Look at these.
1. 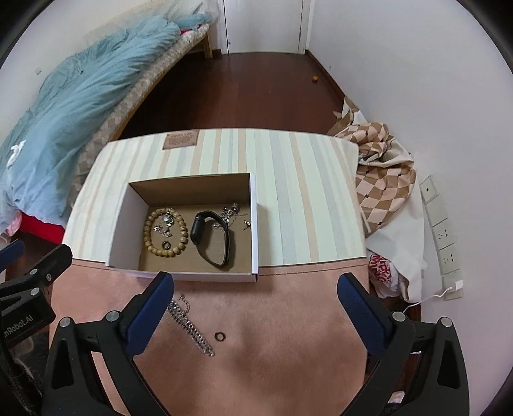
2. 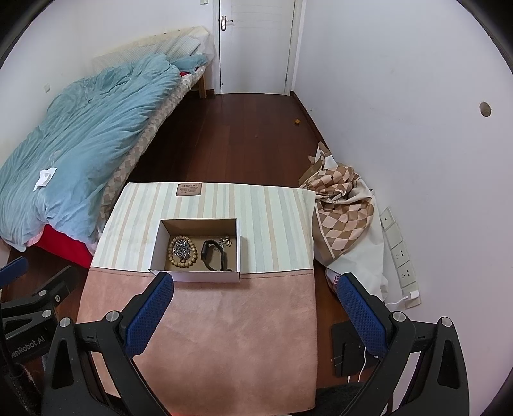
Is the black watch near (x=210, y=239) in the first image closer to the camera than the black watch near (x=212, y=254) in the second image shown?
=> yes
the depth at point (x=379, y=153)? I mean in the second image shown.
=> around 0.755 meters
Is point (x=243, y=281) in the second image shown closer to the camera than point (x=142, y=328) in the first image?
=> no
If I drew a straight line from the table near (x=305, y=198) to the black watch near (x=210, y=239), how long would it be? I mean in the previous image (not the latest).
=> around 0.153 meters
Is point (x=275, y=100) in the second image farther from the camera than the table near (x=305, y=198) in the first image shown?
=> yes
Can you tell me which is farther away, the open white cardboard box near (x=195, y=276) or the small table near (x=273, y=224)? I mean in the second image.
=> the small table
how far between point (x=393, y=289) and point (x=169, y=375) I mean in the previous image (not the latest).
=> around 0.680 meters
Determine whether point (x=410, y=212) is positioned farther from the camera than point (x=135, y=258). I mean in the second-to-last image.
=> yes
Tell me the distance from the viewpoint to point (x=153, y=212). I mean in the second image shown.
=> around 0.495 meters
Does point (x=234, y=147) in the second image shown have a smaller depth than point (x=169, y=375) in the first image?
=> no
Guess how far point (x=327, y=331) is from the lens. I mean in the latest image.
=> around 0.705 meters
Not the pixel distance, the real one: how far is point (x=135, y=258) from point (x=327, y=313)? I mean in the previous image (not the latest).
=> around 0.274 meters
